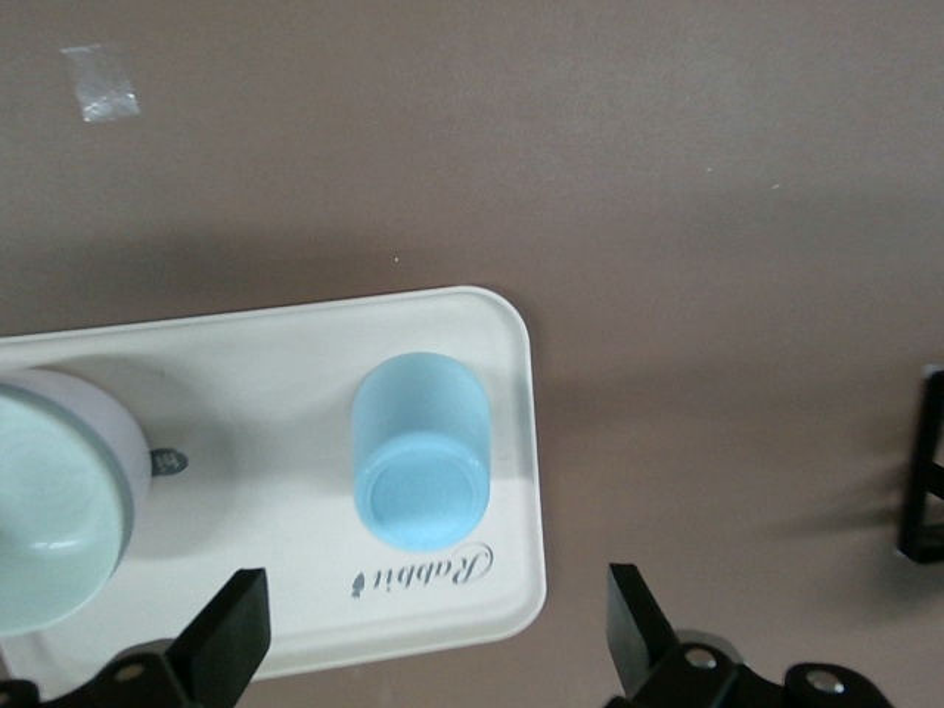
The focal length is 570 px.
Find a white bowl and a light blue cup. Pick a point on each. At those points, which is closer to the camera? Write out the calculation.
White bowl: pixel (52, 502), depth ≈ 28.7 cm
Light blue cup: pixel (421, 471), depth ≈ 23.2 cm
Comparison: 23.2 < 28.7
Closer: light blue cup
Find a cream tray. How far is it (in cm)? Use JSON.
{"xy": [280, 627], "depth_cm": 34.4}
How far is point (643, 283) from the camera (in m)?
0.306
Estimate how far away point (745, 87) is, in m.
0.282
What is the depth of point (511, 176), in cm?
28.2
